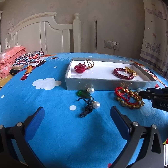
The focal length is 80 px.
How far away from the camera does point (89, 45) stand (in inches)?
32.56

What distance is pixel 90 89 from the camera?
0.17 meters

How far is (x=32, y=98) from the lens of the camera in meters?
0.15

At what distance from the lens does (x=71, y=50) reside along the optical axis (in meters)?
0.86

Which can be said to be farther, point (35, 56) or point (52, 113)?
point (35, 56)

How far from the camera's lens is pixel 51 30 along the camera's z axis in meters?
0.73

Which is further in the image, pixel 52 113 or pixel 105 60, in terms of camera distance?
pixel 105 60

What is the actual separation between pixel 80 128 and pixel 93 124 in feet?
0.07

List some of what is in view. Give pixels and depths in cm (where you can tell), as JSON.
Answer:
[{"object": "curtain", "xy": [158, 32]}, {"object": "white headboard", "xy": [41, 33], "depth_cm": 75.8}, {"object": "patterned pillow", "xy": [28, 59], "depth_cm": 53.8}, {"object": "folded pink quilt", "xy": [5, 60]}, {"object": "blue cartoon sheet", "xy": [52, 129], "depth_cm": 10.1}]

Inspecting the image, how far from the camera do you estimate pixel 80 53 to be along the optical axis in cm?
50.3

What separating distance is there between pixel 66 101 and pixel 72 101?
0.01 meters

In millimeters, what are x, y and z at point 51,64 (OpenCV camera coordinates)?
(-144, -86, 326)

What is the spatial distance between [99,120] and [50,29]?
1028 mm

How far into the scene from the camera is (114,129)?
10.6 centimetres

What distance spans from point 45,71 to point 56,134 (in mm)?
241

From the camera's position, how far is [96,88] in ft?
0.60

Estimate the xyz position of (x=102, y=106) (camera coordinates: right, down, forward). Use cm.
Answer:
(3.7, 4.3, 14.8)

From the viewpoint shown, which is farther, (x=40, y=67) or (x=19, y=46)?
(x=19, y=46)
